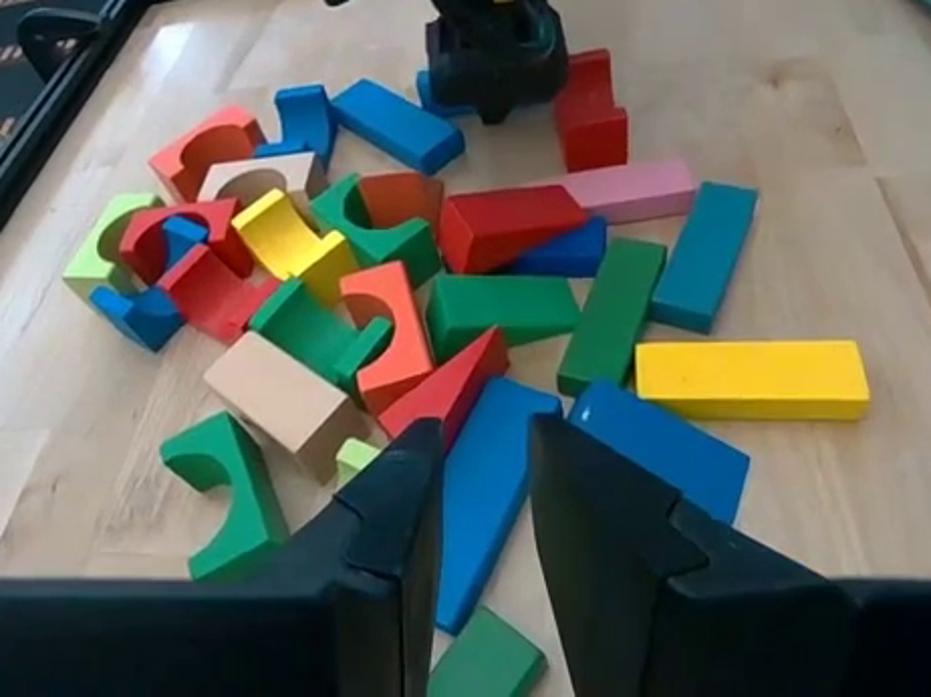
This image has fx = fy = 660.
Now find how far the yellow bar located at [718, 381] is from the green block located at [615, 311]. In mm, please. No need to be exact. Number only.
48

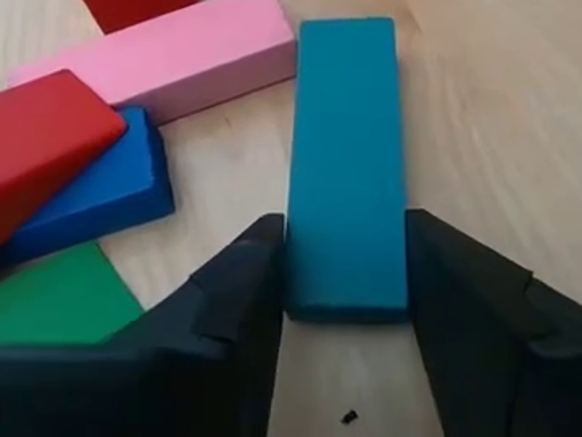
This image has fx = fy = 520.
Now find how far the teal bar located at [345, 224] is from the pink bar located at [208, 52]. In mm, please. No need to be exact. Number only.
58

